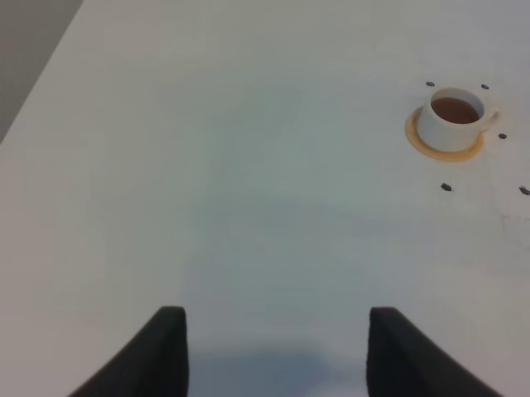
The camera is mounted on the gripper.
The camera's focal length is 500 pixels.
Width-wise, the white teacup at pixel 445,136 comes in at 2.1 in.
